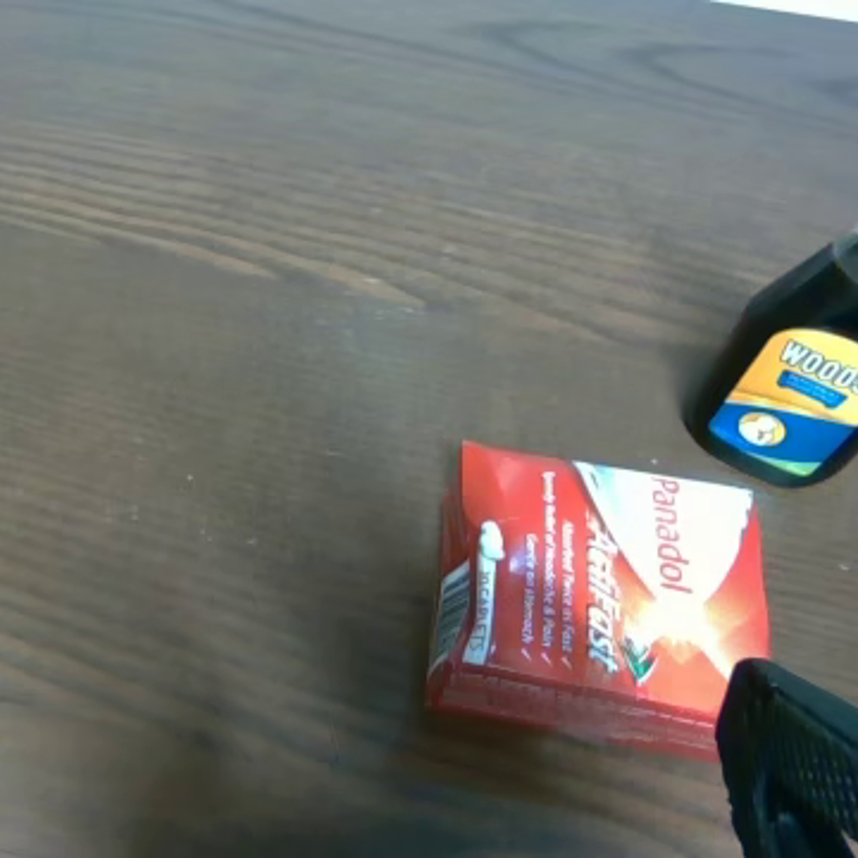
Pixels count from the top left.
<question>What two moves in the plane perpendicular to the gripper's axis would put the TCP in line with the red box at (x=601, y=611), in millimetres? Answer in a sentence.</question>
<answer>You'd move 68 millimeters to the right and 54 millimeters down.</answer>
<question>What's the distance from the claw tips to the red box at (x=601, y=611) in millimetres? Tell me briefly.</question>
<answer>121 millimeters, roughly.</answer>
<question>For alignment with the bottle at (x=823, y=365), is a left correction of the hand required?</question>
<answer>no</answer>
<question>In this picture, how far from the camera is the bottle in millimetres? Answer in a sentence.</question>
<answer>The bottle sits about 221 millimeters away.</answer>
